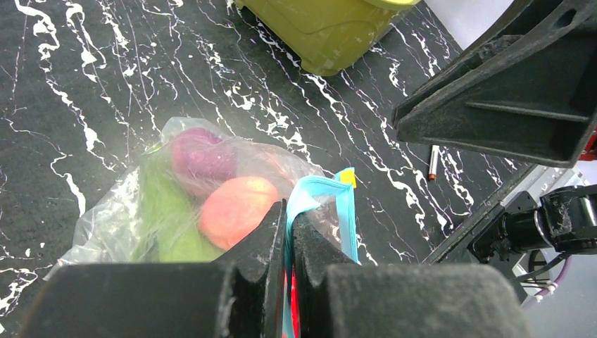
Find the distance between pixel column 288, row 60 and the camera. roughly 47.6 centimetres
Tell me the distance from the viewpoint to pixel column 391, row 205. roughly 44.4 centimetres
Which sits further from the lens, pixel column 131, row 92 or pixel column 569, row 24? pixel column 131, row 92
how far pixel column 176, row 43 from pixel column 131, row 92 roughly 10.0 centimetres
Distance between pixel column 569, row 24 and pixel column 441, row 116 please roughly 5.8 centimetres
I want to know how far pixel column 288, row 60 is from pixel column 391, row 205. roughly 27.1 centimetres
